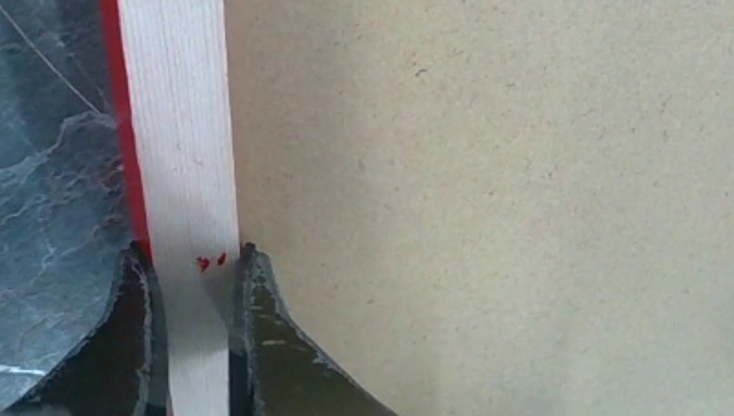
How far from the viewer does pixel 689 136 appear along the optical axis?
0.188 m

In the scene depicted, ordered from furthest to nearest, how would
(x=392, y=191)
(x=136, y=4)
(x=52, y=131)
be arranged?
(x=392, y=191) > (x=52, y=131) > (x=136, y=4)

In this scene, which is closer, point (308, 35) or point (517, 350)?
point (308, 35)

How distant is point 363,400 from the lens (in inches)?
3.28

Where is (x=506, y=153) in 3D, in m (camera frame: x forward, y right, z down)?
(0.167, 0.027, -0.011)

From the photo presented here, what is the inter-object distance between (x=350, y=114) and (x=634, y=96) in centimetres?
6.4

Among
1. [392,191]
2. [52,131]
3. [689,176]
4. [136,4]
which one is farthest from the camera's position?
[689,176]

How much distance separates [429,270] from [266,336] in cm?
7.8

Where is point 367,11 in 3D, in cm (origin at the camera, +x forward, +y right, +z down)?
(13.6, 0.0, -3.3)

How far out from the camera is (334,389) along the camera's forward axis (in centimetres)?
8.6

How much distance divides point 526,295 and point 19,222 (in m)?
0.115

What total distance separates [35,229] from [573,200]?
0.114 meters

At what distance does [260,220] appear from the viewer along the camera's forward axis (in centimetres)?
14.9

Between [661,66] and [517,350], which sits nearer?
[661,66]

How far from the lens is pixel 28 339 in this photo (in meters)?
0.149

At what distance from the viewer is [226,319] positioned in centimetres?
10.7

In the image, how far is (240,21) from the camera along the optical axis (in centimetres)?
12.6

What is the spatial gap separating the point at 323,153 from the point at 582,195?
0.214 ft

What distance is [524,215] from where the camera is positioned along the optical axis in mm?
179

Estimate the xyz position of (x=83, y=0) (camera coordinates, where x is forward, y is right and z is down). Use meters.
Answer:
(0.121, -0.046, -0.033)

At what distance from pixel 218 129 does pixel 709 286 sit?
0.495 ft

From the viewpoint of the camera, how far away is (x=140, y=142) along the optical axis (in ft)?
0.383

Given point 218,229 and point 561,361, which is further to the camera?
point 561,361
